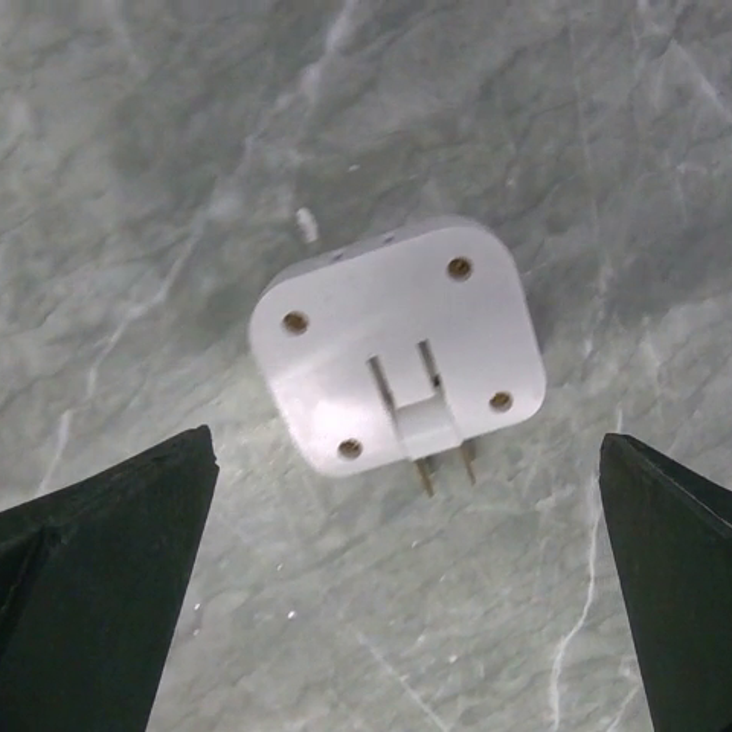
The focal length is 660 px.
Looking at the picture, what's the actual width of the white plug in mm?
66 millimetres

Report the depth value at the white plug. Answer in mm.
158 millimetres

